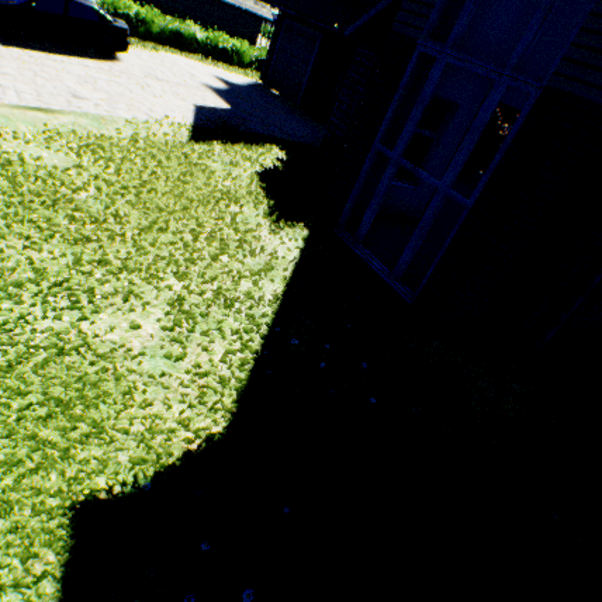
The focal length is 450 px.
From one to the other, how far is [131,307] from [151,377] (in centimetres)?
130

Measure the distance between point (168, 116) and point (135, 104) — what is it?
1234 mm

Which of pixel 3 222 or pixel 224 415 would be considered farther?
pixel 3 222

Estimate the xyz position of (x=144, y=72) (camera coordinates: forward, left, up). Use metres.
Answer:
(16.50, 5.78, 8.28)

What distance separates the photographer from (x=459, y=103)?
10531 mm

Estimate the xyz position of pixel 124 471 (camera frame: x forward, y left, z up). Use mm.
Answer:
(4200, 1715, -1658)

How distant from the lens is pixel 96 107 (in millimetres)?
11962

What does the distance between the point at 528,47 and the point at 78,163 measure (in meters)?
7.90

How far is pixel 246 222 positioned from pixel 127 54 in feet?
45.2

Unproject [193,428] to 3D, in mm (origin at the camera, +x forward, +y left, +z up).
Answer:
(4741, 1173, -1382)

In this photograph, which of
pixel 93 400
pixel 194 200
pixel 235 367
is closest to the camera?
pixel 93 400

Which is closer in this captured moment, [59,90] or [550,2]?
[550,2]

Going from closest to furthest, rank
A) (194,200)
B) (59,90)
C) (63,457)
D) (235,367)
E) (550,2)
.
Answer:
(63,457), (235,367), (550,2), (194,200), (59,90)

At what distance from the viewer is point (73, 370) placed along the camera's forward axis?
498cm

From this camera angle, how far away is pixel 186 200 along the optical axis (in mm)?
9144

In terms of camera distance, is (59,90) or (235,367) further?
(59,90)

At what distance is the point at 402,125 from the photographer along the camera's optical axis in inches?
371

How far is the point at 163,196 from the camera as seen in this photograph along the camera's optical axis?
29.7 feet

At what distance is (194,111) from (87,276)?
9.53 meters

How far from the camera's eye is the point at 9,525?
3515mm

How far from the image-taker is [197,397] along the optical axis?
504 cm

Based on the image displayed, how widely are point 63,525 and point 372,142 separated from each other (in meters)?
7.66

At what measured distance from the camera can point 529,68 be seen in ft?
35.9
